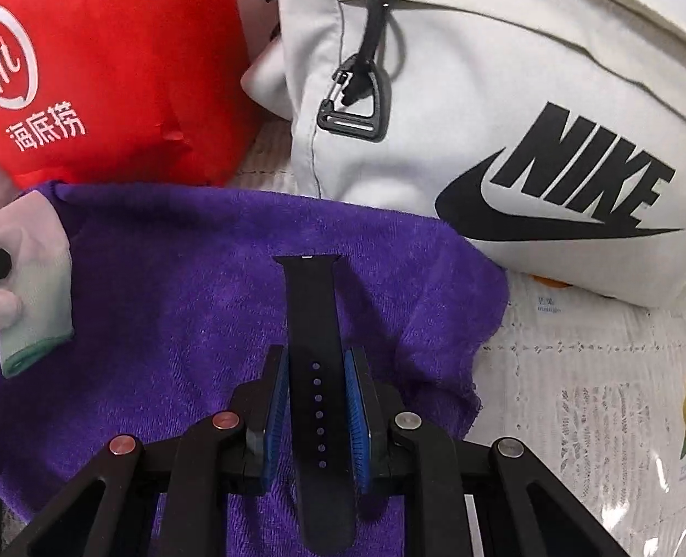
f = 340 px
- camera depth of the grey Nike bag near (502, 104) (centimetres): 10.9
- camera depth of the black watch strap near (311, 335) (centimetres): 12.6
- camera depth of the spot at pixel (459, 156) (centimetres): 12.7
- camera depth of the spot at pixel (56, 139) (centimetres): 14.9
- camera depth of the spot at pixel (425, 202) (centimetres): 15.1
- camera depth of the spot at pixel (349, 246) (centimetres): 16.8
